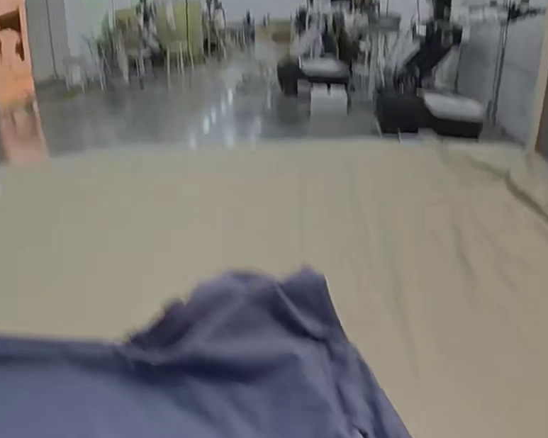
Input: I'm trying to tell which is farther from the camera, point <536, 139> or point <524, 300>. Tell me briefly.
Output: point <536, 139>
Input: I'm trying to tell which is farther from the camera, point <136, 3> or point <275, 86>. Tell me briefly.
Output: point <136, 3>
Input: I'm trying to tell which is farther from the camera, point <40, 169> or point <130, 139>. Tell me briefly.
Output: point <130, 139>
Input: Give the depth of point <393, 30> relative to the camera. Tell me briefly.
Output: Somewhere near 3.54 m.
Input: Estimate how far point <393, 30> lies from point <536, 139> in the physical scene. Tell me briefly.
Output: Looks like 3.17 m.
